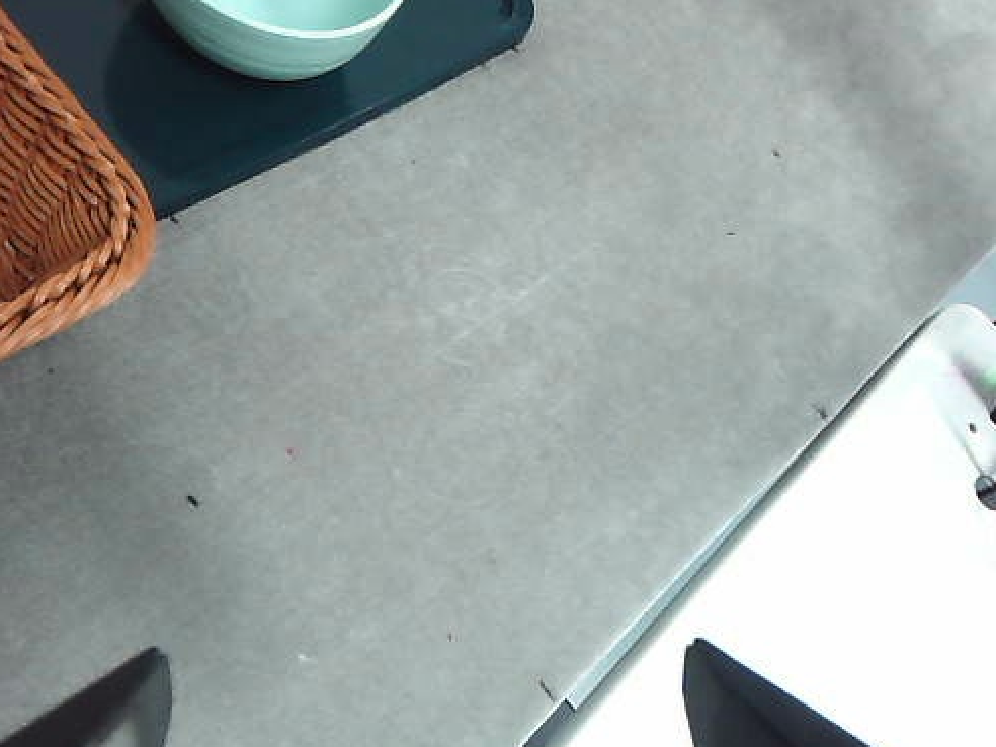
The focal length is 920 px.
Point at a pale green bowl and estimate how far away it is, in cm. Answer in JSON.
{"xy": [337, 7], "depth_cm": 42.9}
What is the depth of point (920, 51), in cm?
61.4
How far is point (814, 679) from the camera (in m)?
0.415
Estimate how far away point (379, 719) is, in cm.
34.5
